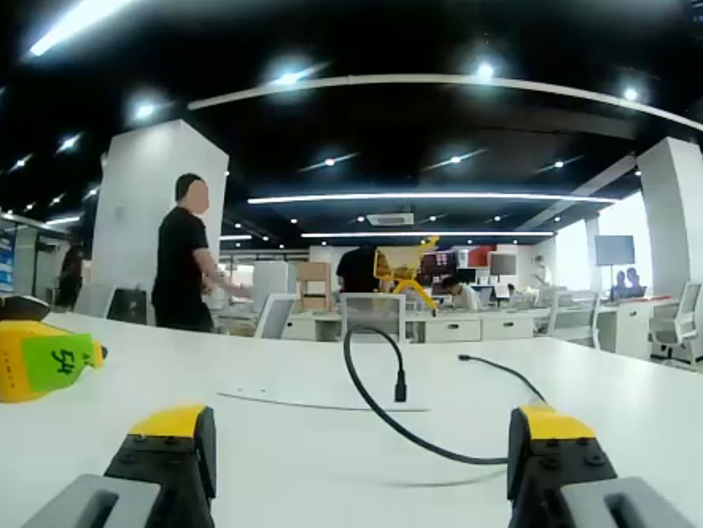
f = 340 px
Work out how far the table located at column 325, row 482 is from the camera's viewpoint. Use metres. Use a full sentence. Seen from the camera, the table located at column 325, row 482 lies at a depth of 0.226 m.
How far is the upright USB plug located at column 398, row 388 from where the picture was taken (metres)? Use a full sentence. The distance between the lens and the upright USB plug located at column 398, row 388 is 0.435 m.
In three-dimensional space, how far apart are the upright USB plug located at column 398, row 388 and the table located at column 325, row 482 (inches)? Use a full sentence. Taking depth into account, the upright USB plug located at column 398, row 388 and the table located at column 325, row 482 are 8.9 in apart.
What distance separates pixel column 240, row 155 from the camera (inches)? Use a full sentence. The depth of pixel column 240, row 155 is 177.2 in.
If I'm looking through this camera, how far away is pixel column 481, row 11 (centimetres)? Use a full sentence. Looking through the camera, pixel column 481, row 11 is about 193.7 cm away.
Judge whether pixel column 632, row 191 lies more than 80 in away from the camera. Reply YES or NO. YES.
